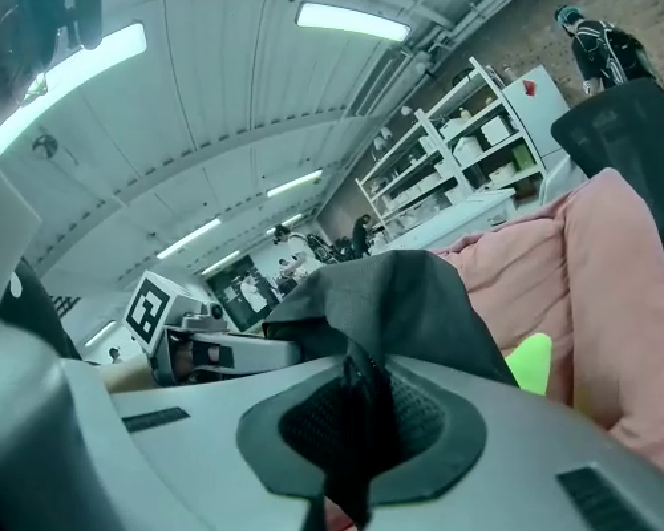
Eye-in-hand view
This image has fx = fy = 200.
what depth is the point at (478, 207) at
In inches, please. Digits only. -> 29.9
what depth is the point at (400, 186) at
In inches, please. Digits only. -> 137.5
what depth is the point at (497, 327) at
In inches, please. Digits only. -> 11.0
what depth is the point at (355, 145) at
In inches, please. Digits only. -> 167.0
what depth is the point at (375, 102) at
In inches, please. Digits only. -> 101.4
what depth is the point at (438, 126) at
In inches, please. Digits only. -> 87.9
